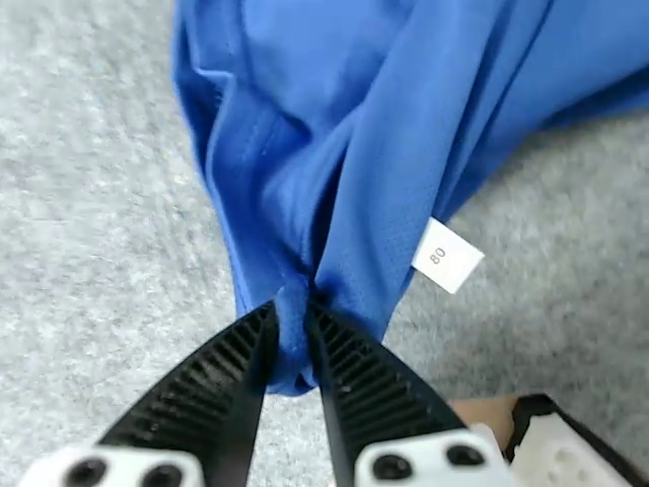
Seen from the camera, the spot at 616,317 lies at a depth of 16.4 cm.
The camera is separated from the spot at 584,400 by 17.4 cm.
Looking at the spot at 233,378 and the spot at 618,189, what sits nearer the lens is the spot at 233,378.
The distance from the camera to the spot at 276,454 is 19.7 cm.
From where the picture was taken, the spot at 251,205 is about 15.2 cm away.
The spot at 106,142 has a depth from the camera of 17.1 cm.
